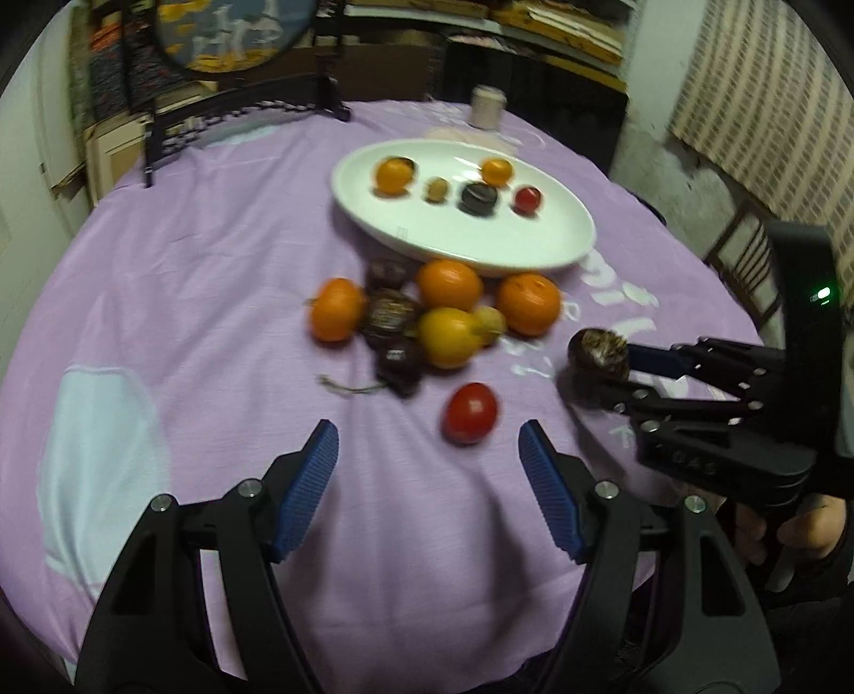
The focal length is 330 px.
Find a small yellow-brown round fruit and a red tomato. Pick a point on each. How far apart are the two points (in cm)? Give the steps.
Small yellow-brown round fruit: pixel (449, 338), depth ≈ 17.3 cm
Red tomato: pixel (473, 408), depth ≈ 15.6 cm
Offset in the image plane ≈ 3.6 cm
Depth offset = 17.3 − 15.6 = 1.7 cm
Total distance = √(offset in the image plane² + depth offset²) = √(3.6² + 1.7²) = 4.0 cm
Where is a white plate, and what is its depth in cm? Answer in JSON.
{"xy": [502, 244], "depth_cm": 27.5}
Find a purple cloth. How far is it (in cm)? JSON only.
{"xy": [428, 577], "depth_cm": 11.6}
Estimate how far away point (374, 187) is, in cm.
30.5
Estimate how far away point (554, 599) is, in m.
0.110
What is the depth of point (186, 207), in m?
0.270
